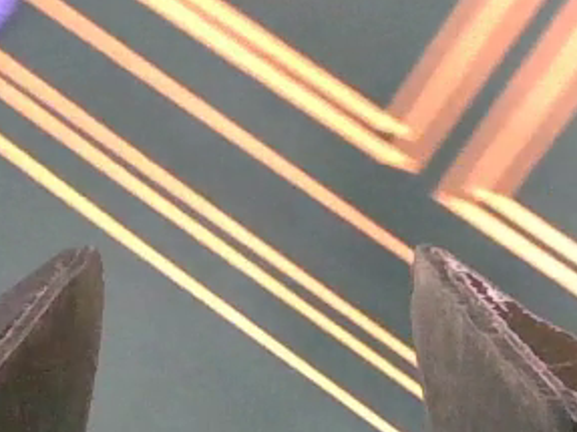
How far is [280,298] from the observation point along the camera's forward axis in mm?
225

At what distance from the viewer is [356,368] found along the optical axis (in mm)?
223

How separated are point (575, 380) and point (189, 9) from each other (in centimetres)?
15.5

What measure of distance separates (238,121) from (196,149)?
13mm

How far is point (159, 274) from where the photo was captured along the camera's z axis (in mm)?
231

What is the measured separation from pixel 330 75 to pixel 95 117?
0.208ft

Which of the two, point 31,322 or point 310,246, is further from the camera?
point 310,246

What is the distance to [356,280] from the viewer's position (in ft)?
0.721

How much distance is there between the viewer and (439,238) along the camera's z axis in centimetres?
21.4

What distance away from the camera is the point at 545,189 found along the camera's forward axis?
20.7 cm

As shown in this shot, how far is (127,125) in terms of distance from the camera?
22.6 cm

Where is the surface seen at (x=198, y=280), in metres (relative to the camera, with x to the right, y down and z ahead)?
(-0.024, 0.016, 0.229)

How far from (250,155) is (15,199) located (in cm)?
6.8

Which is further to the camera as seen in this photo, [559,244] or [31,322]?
[559,244]

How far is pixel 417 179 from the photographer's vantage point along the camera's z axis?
21.3 cm

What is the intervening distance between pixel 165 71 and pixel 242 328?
6.9 centimetres

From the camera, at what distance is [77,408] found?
5.06 inches

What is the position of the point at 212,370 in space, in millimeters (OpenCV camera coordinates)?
(-20, 40, 232)

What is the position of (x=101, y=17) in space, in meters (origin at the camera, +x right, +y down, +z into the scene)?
(-0.049, -0.052, 0.223)

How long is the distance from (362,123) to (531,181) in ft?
0.138

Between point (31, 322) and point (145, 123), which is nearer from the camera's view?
point (31, 322)
